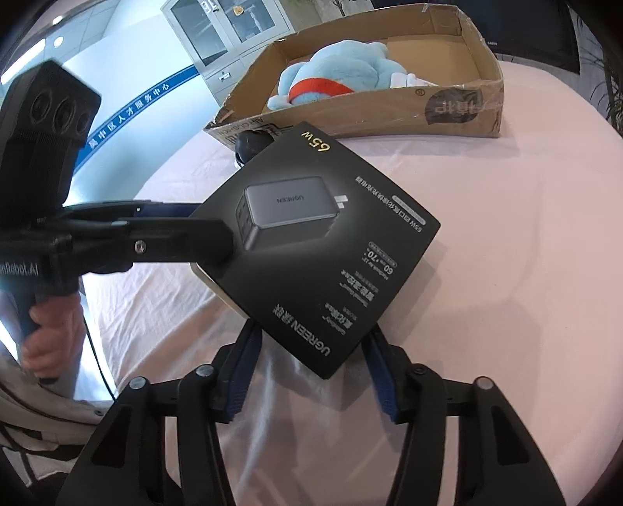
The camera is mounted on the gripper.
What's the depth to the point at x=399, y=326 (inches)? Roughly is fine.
5in.
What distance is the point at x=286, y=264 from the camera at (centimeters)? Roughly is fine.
11cm.
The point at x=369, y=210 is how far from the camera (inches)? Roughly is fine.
5in.
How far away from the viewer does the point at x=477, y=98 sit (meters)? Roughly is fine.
0.16m.
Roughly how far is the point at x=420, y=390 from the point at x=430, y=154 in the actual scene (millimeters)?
232mm.
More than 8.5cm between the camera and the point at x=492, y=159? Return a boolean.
True
